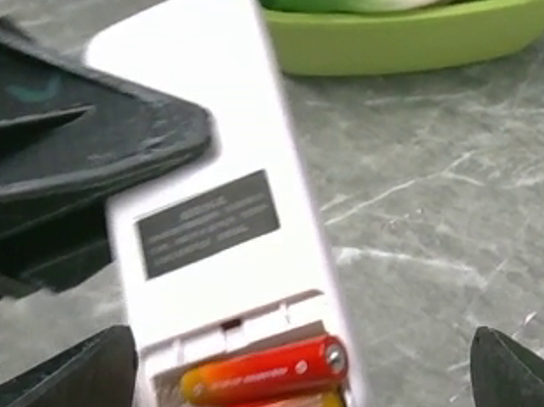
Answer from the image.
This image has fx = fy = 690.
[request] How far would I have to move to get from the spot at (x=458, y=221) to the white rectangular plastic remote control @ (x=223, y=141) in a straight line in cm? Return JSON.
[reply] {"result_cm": 30.8}
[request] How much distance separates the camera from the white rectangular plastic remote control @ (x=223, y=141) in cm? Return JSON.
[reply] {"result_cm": 18.1}
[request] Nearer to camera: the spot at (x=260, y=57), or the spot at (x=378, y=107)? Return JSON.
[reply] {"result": "spot at (x=260, y=57)"}
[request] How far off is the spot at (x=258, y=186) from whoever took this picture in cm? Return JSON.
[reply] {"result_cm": 17.3}
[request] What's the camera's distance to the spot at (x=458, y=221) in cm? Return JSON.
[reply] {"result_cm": 45.5}
